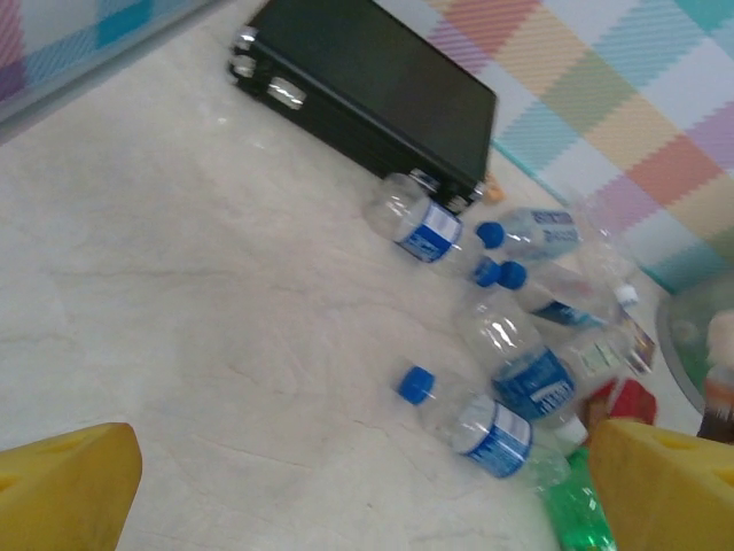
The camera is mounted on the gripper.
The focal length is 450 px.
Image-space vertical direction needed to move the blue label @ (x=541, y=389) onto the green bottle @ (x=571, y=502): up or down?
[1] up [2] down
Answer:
2
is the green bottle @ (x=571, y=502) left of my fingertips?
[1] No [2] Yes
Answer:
1
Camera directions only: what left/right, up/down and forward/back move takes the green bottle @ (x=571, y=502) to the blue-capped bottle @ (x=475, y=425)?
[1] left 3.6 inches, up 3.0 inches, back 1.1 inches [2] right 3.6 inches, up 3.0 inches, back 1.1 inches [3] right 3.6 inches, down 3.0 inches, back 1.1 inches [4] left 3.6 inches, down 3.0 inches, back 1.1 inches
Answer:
1
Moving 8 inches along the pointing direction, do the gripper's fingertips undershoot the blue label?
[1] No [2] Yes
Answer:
2
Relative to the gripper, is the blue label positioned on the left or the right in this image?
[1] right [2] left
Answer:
1
